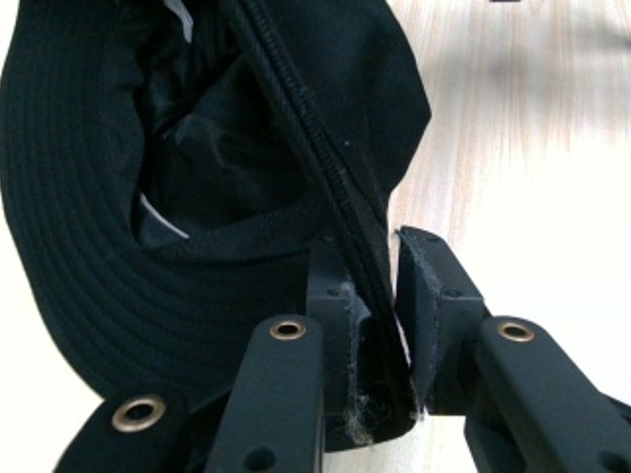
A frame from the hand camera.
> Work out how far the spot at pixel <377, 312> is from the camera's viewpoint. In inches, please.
around 3.5 in
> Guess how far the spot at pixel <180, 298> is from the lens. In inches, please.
around 7.7 in
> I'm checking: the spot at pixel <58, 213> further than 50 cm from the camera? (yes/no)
no
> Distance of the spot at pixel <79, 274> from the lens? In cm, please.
around 20.4 cm
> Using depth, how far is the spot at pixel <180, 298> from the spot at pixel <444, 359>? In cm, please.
around 14.4 cm
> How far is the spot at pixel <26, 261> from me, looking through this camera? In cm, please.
around 21.5 cm
